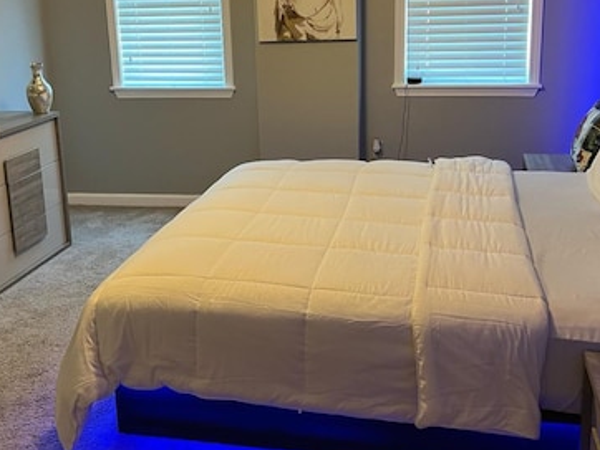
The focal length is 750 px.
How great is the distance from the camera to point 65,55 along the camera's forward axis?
5.25m

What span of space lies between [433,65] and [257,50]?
115 centimetres

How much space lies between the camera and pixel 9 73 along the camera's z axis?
15.7 ft

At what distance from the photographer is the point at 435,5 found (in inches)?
186

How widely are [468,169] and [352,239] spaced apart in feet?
3.81

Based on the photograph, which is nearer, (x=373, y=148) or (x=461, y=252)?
(x=461, y=252)

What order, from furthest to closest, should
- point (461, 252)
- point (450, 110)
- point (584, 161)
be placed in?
point (450, 110) → point (584, 161) → point (461, 252)

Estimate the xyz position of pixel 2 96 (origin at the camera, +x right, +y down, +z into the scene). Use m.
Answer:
(-1.93, -0.83, 4.74)

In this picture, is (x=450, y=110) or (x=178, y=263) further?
(x=450, y=110)

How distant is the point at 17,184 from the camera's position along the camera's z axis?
405 centimetres

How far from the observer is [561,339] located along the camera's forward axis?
2.22 metres

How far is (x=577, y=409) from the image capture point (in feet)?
7.43

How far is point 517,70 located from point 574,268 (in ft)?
8.32

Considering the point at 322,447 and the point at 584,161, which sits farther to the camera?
the point at 584,161

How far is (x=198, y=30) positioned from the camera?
5072mm

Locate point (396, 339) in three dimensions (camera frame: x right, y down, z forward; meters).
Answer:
(0.29, 0.34, 2.25)

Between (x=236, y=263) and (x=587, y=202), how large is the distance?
1617 mm

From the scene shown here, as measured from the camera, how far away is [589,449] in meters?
2.17

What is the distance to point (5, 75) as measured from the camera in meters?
4.77

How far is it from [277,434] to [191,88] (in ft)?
10.4

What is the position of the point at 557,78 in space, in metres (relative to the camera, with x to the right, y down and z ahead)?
(1.60, -0.92, 4.68)

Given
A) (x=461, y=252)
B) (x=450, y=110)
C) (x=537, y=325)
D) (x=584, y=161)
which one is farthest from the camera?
(x=450, y=110)

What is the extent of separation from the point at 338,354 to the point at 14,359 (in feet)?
5.63
